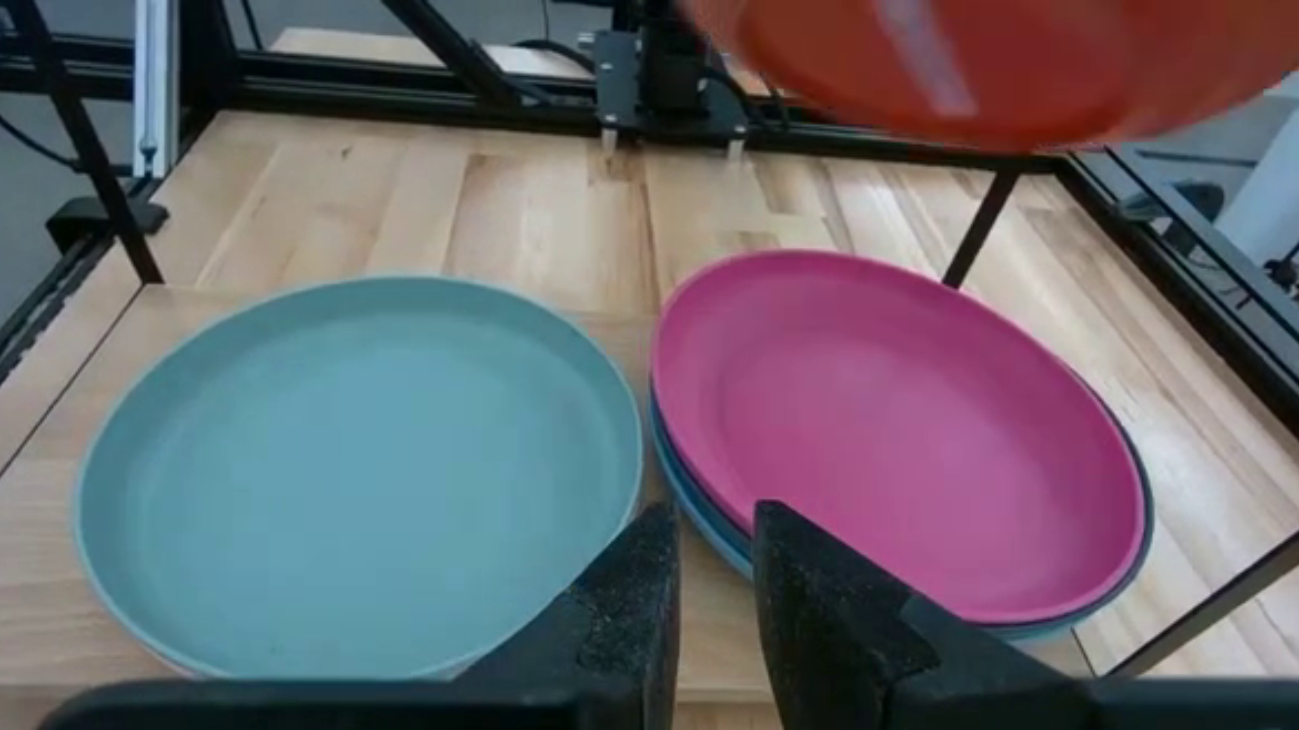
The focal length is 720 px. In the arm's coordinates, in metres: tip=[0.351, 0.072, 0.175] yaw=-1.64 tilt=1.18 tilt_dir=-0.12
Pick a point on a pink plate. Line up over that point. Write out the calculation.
Pink plate: pixel (893, 433)
Where the gripper would land: below the picture
Error right in the picture ~ 0.111 m
Error up in the picture ~ 0.157 m
Picture right, in the arm's axes = (cos(yaw), sin(yaw)) = (cos(-1.64), sin(-1.64)) = (-0.069, -0.998)
Picture up, in the arm's axes = (-sin(yaw), cos(yaw)) = (0.998, -0.069)
Move = error right * picture right + error up * picture up = 0.111 * (-0.069, -0.998) + 0.157 * (0.998, -0.069) = (0.149, -0.122) m
Goal = tip + move = (0.351, 0.072) + (0.149, -0.122) = (0.500, -0.050) m
Distance to move = sqrt(0.149**2 + (-0.122)**2) = 0.193 m
Lined up before moving (within 0.02 m)? 0.193 >= 0.02, so no
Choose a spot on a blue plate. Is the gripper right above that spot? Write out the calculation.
Blue plate: pixel (716, 533)
Where the gripper would land: below the picture
Error right in the picture ~ 0.026 m
Error up in the picture ~ 0.091 m
Picture right, in the arm's axes = (cos(yaw), sin(yaw)) = (cos(-1.64), sin(-1.64)) = (-0.069, -0.998)
Picture up, in the arm's axes = (-sin(yaw), cos(yaw)) = (0.998, -0.069)
Move = error right * picture right + error up * picture up = 0.026 * (-0.069, -0.998) + 0.091 * (0.998, -0.069) = (0.089, -0.032) m
Goal = tip + move = (0.351, 0.072) + (0.089, -0.032) = (0.440, 0.040) m
Distance to move = sqrt(0.089**2 + (-0.032)**2) = 0.095 m
Lined up (within 0.02 m)? 0.095 >= 0.02, so no
